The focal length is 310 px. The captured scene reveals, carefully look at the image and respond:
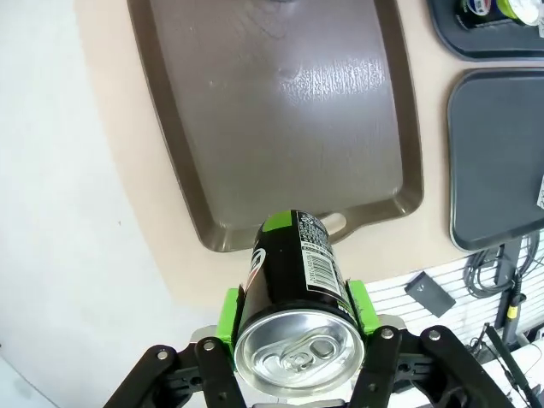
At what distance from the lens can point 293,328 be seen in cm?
10.7

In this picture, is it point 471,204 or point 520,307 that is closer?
point 471,204

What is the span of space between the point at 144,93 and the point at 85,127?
0.367ft

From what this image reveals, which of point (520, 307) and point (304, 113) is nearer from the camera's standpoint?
point (304, 113)

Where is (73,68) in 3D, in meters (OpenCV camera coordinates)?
(-0.261, -0.179, 0.323)

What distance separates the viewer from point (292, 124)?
0.350m

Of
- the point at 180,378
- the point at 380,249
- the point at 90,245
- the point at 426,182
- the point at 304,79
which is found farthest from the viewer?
the point at 90,245

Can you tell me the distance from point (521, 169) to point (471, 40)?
20.7 cm

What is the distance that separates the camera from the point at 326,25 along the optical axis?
0.989 feet

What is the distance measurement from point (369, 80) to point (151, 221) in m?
0.336

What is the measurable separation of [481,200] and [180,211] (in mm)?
426

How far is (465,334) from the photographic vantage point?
70.3 cm

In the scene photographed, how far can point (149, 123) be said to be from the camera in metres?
0.354

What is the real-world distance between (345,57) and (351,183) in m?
0.152

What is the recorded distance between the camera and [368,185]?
0.376 m

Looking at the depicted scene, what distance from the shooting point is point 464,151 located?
0.352 meters

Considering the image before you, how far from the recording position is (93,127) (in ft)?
1.208

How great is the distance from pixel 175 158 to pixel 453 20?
38.3 cm

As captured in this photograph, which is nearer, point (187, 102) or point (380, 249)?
point (187, 102)

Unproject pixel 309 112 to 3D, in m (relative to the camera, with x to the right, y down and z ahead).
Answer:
(0.043, -0.105, 0.343)

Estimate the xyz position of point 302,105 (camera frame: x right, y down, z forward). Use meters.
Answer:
(0.034, -0.112, 0.340)

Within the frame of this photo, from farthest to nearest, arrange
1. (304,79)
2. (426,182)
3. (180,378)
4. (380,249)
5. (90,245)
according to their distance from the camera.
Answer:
(90,245)
(380,249)
(426,182)
(304,79)
(180,378)

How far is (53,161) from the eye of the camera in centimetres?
41.0
